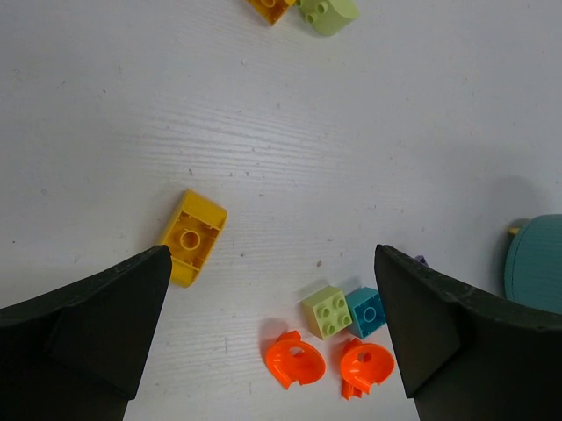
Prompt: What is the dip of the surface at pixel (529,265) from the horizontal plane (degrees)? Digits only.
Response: 84

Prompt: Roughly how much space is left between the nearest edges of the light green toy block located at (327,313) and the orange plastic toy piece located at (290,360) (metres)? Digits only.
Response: 0.011

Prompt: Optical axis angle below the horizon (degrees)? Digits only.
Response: 64

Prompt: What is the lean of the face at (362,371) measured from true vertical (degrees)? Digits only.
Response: 82

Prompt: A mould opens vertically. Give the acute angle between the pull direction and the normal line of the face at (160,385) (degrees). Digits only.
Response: 0

